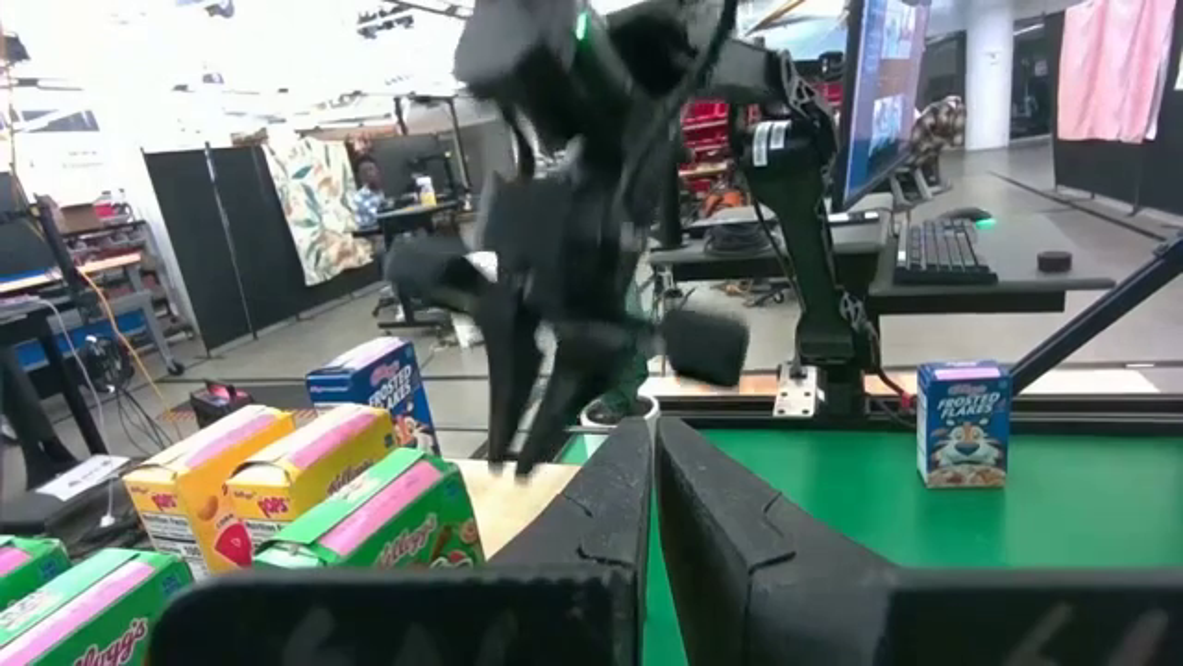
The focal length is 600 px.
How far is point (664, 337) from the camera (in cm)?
28.1
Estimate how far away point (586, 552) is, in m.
0.061
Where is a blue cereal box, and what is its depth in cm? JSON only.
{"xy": [963, 400], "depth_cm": 57.4}
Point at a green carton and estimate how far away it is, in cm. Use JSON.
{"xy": [80, 622], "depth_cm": 19.1}
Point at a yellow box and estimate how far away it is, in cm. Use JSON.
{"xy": [285, 480], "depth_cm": 26.4}
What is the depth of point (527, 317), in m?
0.299
